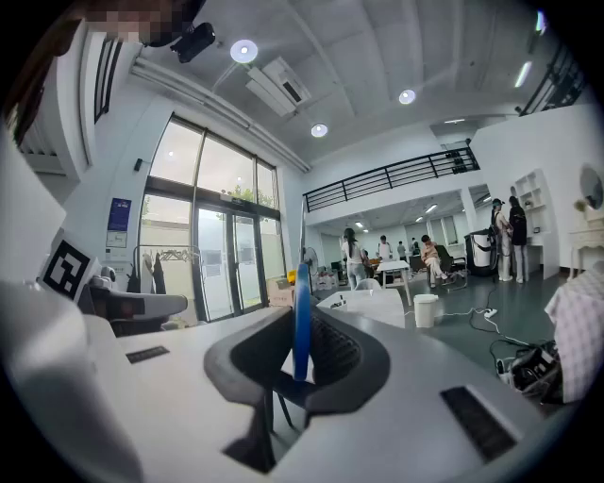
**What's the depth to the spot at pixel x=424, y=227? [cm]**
~573 centimeters

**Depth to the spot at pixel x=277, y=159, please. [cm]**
~436 centimeters

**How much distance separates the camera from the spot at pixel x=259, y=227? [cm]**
~364 centimeters

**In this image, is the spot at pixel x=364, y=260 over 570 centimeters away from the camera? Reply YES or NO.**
NO

